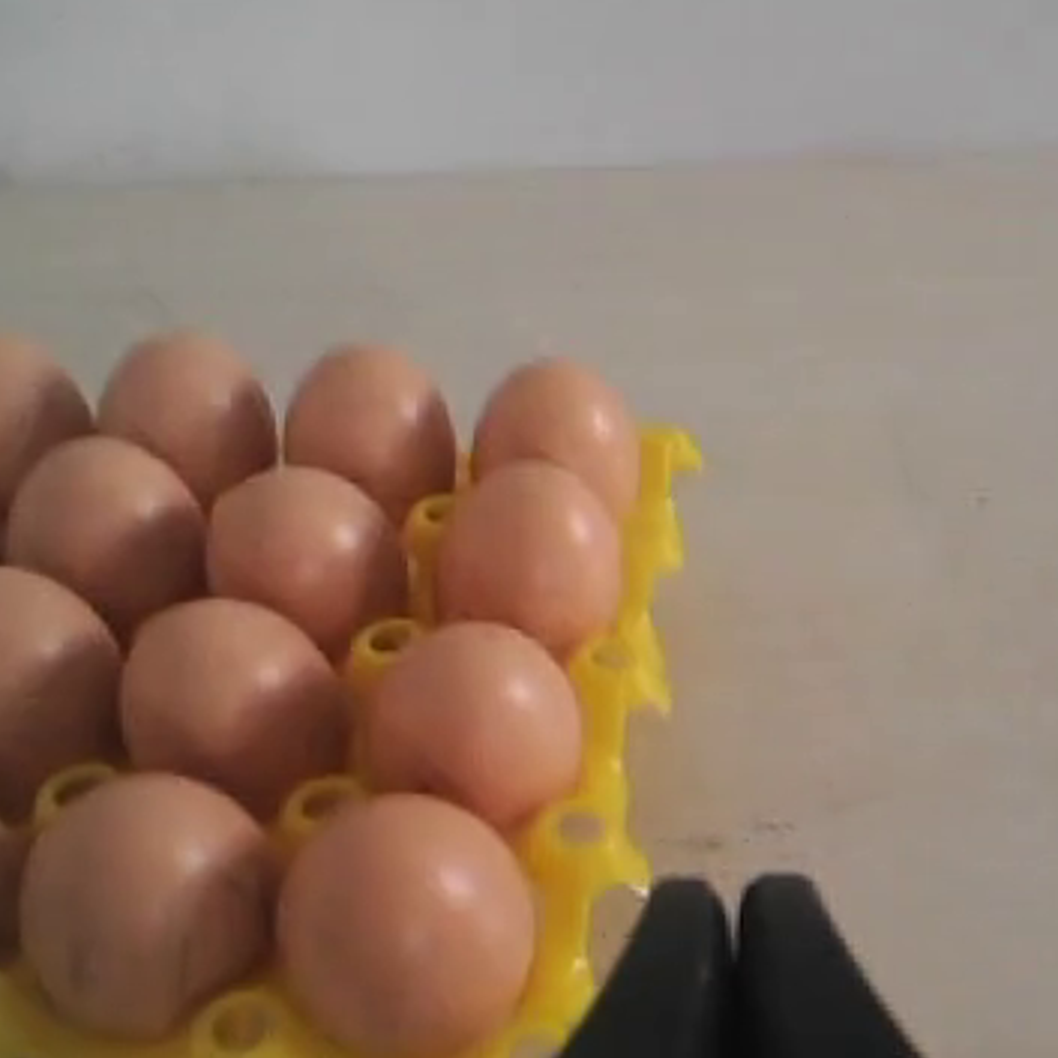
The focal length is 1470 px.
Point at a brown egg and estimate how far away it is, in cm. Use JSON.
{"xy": [406, 912], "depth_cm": 25.0}
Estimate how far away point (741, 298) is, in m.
0.564
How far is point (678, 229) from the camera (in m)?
0.613
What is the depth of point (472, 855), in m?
0.261
